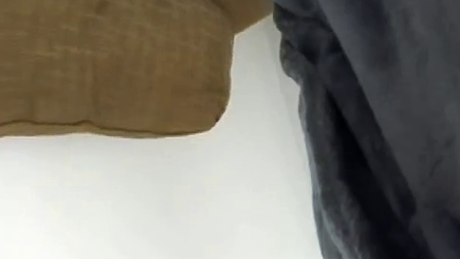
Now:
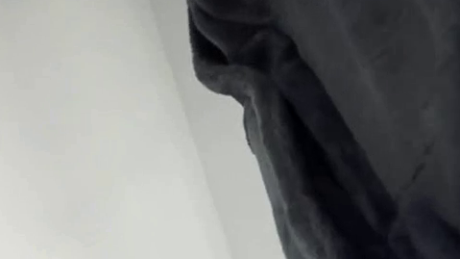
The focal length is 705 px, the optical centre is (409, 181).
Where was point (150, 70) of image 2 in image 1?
[298, 225]
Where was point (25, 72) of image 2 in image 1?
[184, 237]
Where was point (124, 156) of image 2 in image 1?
out of view
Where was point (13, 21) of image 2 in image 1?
[177, 189]
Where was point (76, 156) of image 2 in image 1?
out of view
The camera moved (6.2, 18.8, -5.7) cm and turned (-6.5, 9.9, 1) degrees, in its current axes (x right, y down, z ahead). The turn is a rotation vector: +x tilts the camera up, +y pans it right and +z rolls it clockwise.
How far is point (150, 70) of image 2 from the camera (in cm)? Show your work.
In image 1: (298, 225)
Lens distortion: small
Without the rotation = (298, 225) rotated by (6.5, -9.9, -1) degrees = (168, 148)
Shift in y = 148 − 70 = 78 px
Pixels from centre = 148 − 181 = -33 px
Depth = (focal length × move down − pixels from centre × move ahead) ÷ shift = (705 × 18.8 − (-33) × (-5.7)) ÷ 78 = (13254 − 188.1) ÷ 78 = 13065.9 ÷ 78 = 167.5 cm
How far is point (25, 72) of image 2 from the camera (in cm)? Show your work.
In image 1: (184, 237)
Lens distortion: small
Without the rotation = (184, 237) rotated by (6.5, -9.9, -1) degrees = (42, 163)
Shift in y = 163 − 72 = 91 px
Pixels from centre = 163 − 181 = -18 px
Depth = (focal length × move down − pixels from centre × move ahead) ÷ shift = (705 × 18.8 − (-18) × (-5.7)) ÷ 91 = (13254 − 102.6) ÷ 91 = 13151.4 ÷ 91 = 144.5 cm
